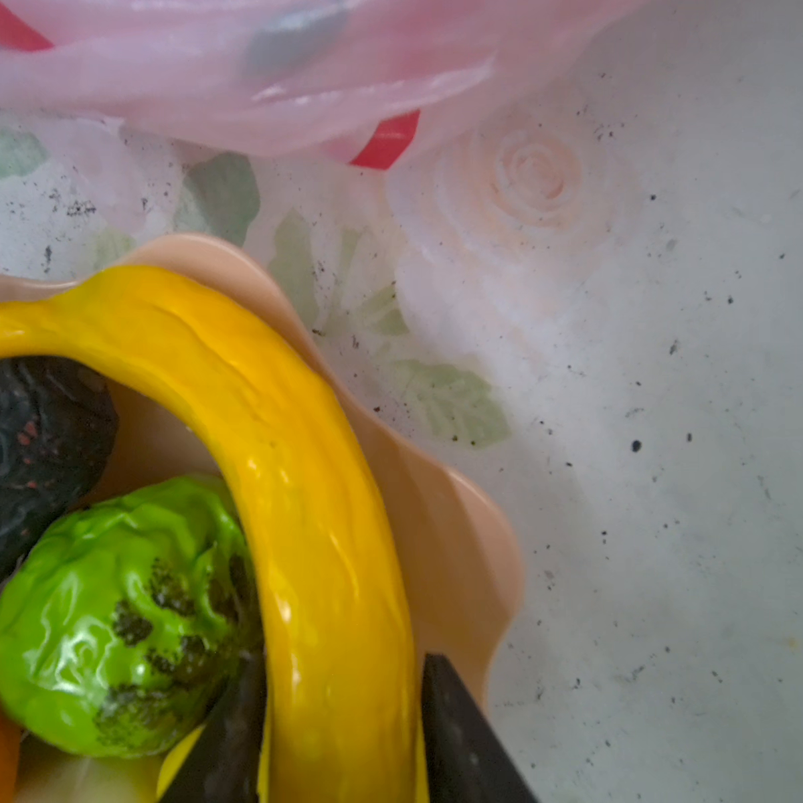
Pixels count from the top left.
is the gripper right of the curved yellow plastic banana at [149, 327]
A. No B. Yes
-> B
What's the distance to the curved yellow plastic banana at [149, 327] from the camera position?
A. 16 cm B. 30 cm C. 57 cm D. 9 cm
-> D
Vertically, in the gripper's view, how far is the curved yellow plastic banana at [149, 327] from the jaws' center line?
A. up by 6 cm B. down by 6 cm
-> A
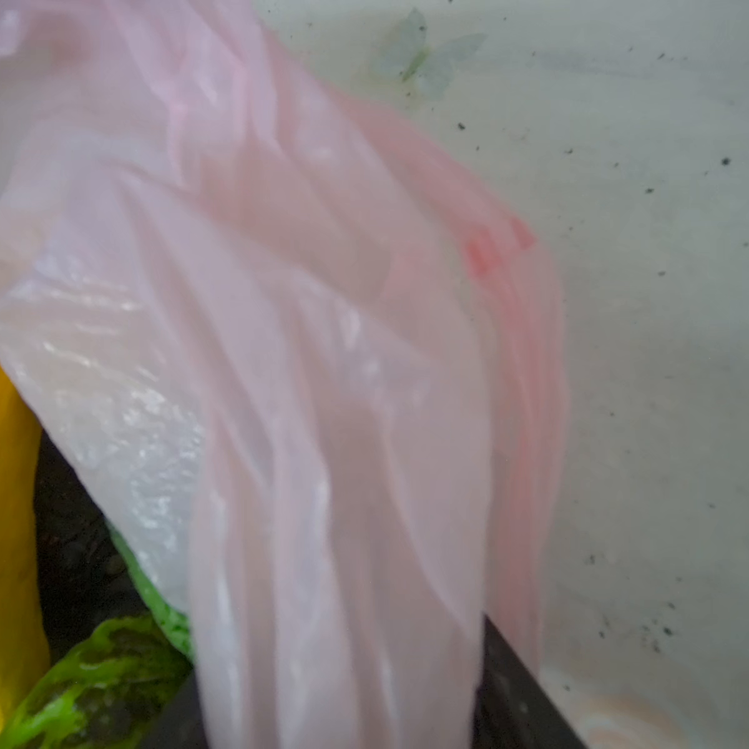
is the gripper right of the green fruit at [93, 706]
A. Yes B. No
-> A
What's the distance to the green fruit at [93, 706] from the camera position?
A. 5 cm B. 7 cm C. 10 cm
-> C
